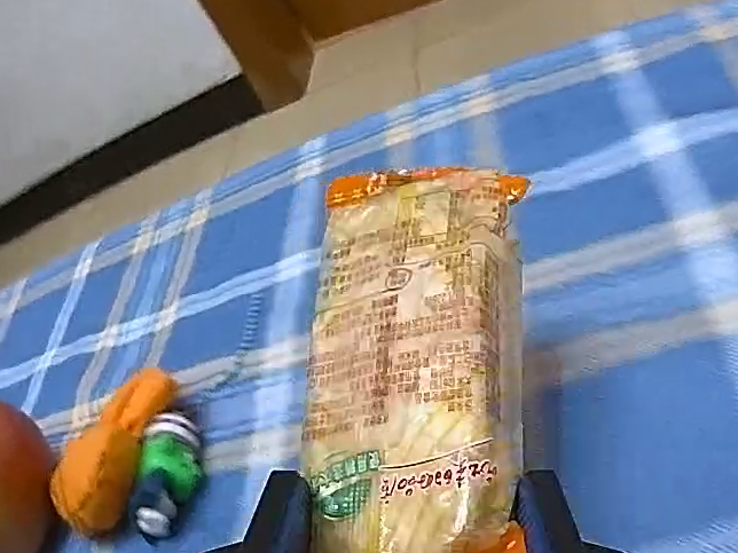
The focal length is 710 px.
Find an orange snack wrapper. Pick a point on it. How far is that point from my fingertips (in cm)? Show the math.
Where the fingertips would meet: pixel (424, 503), depth ≈ 12.9 cm
Orange snack wrapper: pixel (411, 442), depth ≈ 11.9 cm
Ahead = object depth - fingertip depth = 11.9 - 12.9 = -1.0 cm
Right of the fingertips ≈ -0.2 cm
Down from the fingertips ≈ -1.4 cm
Distance = √(ahead² + right² + down²) = √((-1.0)² + (-0.2)² + (-1.4)²) = 1.7 cm
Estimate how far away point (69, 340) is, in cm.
32.8
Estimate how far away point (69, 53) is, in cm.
155.9
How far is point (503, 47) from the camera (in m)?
1.47
